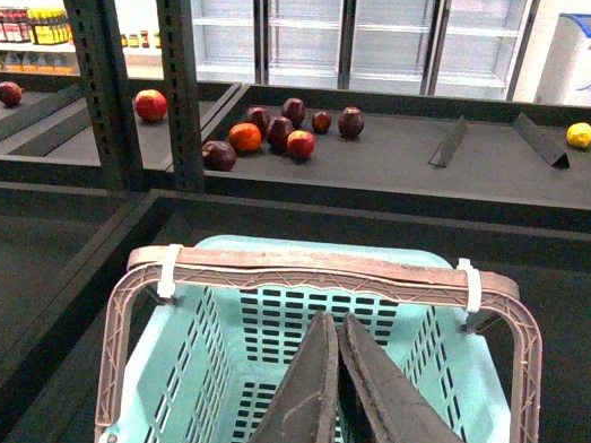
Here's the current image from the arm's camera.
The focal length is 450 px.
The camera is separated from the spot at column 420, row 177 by 113.4cm.
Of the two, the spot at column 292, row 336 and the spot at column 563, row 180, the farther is the spot at column 563, row 180.
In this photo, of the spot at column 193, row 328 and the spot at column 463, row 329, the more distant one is the spot at column 193, row 328.
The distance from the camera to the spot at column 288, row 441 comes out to 6.2cm.
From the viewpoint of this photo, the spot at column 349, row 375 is 8.1cm away.
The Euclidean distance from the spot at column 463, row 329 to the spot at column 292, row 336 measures 22.9cm.
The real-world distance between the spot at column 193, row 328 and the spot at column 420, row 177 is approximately 83.0cm.
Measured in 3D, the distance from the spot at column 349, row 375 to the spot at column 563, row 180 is 125.9cm.
